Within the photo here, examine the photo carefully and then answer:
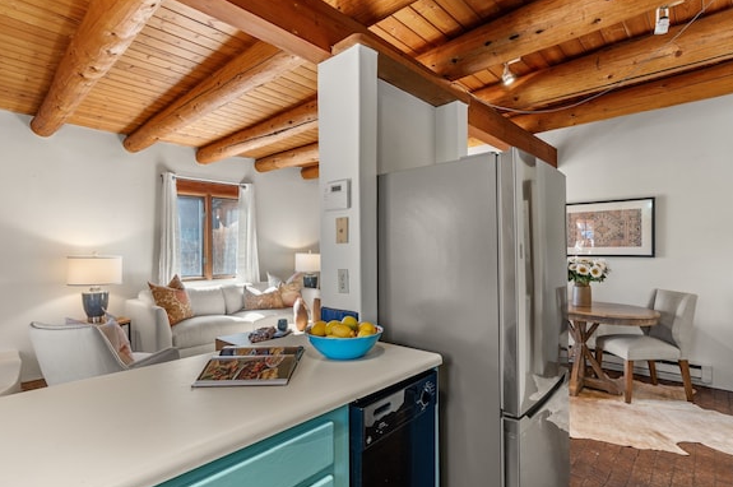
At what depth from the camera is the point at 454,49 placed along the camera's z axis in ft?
8.86

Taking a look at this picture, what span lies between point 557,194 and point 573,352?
8.71 feet

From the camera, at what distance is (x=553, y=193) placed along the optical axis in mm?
1688

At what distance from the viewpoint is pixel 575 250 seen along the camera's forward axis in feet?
13.6

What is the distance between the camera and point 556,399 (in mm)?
1701

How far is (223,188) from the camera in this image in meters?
5.60

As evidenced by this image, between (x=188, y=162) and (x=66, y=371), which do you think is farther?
(x=188, y=162)

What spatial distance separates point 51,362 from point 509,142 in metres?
3.74

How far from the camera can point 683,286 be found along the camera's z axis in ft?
11.8

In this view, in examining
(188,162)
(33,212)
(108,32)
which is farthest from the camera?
(188,162)

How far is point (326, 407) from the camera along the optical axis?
1.04m

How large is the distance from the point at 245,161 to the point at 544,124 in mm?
3950

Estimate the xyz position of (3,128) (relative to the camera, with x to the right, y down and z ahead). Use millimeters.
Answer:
(-3394, -1075, 3835)

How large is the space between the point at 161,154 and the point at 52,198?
1.24 meters

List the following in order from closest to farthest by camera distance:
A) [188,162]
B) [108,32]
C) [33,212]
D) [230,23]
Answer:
[230,23]
[108,32]
[33,212]
[188,162]

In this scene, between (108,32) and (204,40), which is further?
(204,40)

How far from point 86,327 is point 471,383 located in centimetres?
196

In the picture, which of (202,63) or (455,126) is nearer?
(455,126)

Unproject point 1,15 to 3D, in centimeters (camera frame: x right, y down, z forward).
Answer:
(-211, -131, 239)

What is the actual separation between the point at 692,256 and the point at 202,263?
549 centimetres

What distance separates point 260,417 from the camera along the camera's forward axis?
92 centimetres

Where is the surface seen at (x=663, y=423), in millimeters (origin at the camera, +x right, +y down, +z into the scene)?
(2083, 1265, 2715)

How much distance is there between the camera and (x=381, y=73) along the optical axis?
1.98 metres
